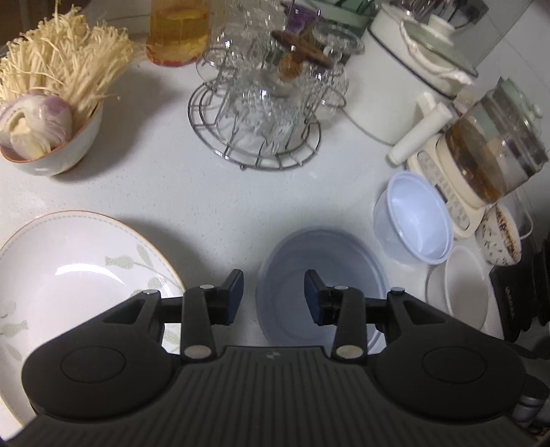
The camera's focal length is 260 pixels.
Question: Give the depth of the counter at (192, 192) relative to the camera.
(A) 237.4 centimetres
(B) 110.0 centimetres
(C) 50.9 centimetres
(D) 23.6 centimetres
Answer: (D) 23.6 centimetres

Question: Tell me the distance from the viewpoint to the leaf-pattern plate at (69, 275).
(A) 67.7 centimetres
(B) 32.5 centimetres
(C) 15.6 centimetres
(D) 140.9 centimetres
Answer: (C) 15.6 centimetres

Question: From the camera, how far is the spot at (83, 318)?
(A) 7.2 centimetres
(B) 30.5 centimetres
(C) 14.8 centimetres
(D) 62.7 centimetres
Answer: (C) 14.8 centimetres

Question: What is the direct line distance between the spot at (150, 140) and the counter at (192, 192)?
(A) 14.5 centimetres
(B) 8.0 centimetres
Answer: (B) 8.0 centimetres

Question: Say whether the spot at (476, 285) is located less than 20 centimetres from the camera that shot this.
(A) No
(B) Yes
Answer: (A) No

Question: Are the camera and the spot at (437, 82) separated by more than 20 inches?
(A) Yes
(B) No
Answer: (B) No

